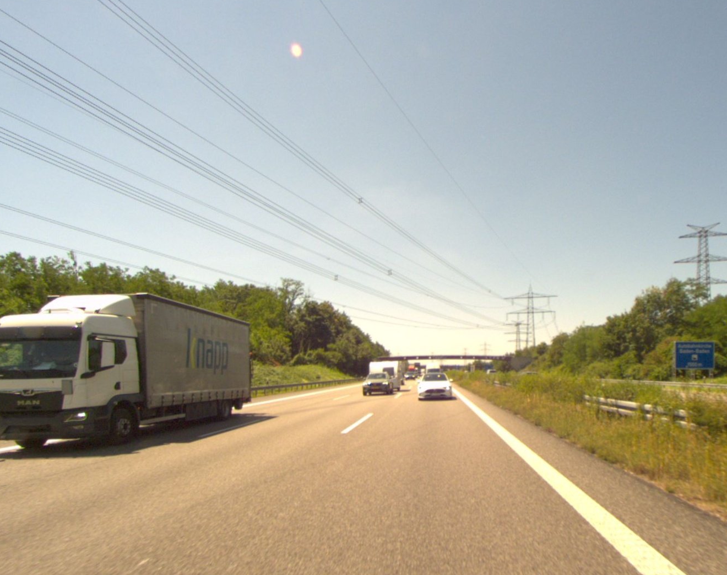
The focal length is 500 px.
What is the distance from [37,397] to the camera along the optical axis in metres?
11.4

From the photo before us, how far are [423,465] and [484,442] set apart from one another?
107 inches

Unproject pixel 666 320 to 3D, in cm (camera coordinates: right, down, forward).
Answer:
(3835, 386, 5874)

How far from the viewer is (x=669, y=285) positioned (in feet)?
199

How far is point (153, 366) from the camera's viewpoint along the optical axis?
13.7 metres

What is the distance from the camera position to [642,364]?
191 ft

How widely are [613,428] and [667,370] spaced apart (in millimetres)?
51628

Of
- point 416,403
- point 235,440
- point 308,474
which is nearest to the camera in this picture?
point 308,474

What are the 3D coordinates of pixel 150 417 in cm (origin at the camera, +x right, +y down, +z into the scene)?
(-551, 350, 1375)

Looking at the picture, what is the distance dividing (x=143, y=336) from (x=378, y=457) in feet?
24.9

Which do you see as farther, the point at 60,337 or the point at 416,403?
the point at 416,403

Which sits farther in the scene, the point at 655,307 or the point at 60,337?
the point at 655,307

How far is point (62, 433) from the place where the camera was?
1130cm

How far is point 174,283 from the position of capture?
68.6m

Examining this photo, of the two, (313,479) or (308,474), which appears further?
(308,474)

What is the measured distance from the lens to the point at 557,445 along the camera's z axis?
378 inches

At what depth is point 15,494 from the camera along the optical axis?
7909 millimetres

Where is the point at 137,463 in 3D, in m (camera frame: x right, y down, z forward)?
(-4.38, 3.51, 10.13)

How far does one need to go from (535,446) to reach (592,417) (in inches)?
106

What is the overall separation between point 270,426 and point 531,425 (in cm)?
831

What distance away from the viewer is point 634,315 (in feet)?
200

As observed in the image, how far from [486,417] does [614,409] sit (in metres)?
6.20

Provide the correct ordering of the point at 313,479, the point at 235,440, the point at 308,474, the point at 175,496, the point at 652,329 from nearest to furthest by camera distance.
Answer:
the point at 175,496 < the point at 313,479 < the point at 308,474 < the point at 235,440 < the point at 652,329
